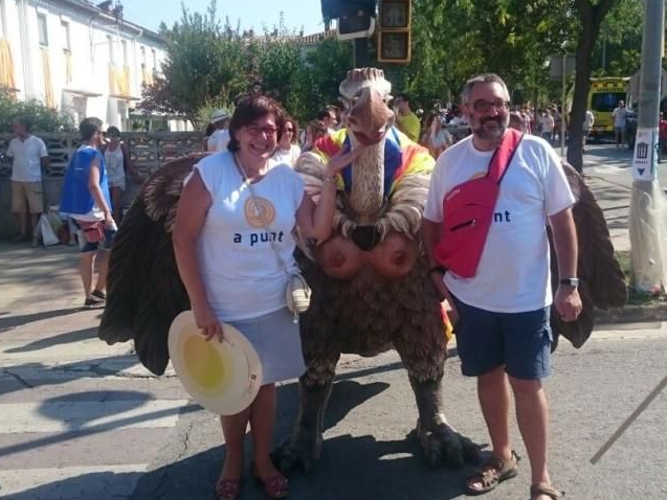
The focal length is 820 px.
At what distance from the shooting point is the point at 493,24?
756 inches

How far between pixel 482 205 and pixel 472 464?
141 cm

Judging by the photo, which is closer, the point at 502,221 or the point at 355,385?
the point at 502,221

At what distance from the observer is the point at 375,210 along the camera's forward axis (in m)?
3.67

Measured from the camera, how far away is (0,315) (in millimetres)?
7831

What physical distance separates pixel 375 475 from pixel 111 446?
150 centimetres

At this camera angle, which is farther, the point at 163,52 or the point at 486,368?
the point at 163,52

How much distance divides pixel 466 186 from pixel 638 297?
412 cm

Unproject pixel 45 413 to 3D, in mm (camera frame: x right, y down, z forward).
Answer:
(-1731, 988, 5013)

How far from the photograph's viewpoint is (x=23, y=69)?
25464 mm

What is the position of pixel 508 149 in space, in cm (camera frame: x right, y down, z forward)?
(71, -41, 329)

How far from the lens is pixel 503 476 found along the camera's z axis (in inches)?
145

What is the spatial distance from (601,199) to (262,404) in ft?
40.2

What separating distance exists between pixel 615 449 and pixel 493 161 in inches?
67.0

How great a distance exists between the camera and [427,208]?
11.6ft

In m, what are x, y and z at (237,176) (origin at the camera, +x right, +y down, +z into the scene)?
(-0.40, -0.31, 3.43)

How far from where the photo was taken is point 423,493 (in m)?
3.68

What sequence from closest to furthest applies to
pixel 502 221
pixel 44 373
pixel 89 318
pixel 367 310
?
pixel 502 221 < pixel 367 310 < pixel 44 373 < pixel 89 318

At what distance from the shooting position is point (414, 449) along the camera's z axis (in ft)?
13.7

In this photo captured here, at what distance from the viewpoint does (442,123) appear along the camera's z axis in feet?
51.5

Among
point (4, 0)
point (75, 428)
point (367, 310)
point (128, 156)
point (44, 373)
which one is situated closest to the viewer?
point (367, 310)

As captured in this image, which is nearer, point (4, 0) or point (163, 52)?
point (4, 0)

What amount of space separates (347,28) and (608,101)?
3188cm
